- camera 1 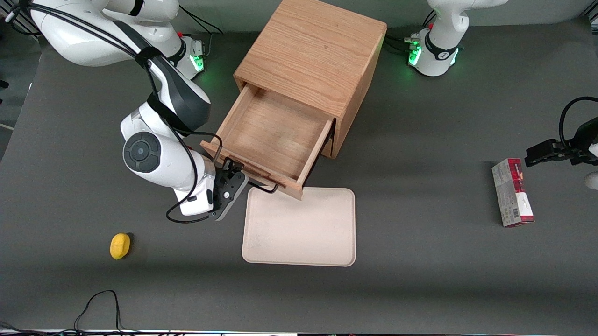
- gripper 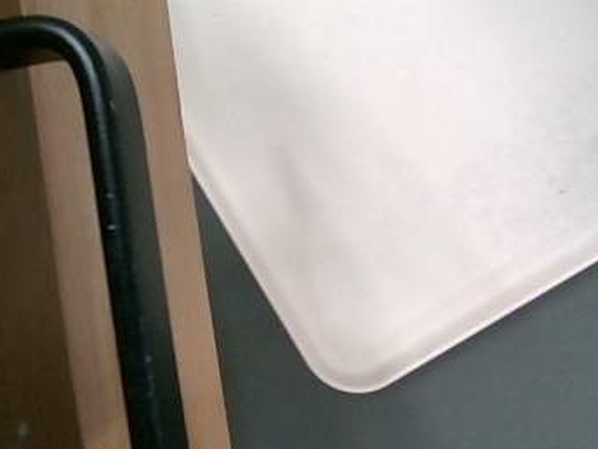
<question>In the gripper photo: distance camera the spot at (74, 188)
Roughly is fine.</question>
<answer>18 cm</answer>
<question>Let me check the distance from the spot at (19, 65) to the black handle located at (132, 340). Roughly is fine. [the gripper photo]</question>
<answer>7 cm</answer>
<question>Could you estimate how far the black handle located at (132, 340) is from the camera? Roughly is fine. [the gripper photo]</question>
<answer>14 cm</answer>
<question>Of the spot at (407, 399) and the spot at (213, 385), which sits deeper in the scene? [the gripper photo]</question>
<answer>the spot at (407, 399)</answer>
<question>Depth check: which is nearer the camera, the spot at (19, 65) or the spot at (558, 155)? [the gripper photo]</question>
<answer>the spot at (19, 65)</answer>
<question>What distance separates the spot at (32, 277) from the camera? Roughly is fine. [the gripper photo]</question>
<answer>16 cm</answer>
